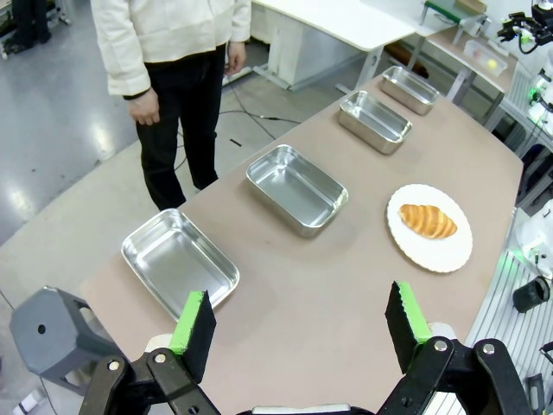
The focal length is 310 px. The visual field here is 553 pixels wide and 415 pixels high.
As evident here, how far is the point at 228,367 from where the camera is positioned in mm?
445

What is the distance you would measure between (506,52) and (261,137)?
6.281 ft

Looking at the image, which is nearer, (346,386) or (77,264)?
(346,386)

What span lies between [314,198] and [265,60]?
226.9cm

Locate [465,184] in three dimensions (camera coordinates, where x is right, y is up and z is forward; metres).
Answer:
(0.512, 0.075, 0.743)

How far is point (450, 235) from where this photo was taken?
0.62m

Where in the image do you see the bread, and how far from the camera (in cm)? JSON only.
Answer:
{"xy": [428, 219], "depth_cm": 60.7}

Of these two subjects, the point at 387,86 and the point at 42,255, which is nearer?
the point at 387,86

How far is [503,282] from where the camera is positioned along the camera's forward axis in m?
0.75

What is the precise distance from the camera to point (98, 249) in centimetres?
142.9

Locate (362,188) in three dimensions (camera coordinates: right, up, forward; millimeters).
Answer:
(191, 52, 679)

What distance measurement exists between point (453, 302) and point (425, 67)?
3117 mm

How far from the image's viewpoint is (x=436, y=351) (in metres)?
0.08

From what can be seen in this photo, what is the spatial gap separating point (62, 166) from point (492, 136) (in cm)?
225.0

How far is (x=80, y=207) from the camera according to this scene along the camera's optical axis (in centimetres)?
153.3

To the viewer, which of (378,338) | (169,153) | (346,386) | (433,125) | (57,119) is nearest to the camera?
(346,386)

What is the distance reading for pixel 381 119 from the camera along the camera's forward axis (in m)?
0.81

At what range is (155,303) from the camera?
0.48 meters
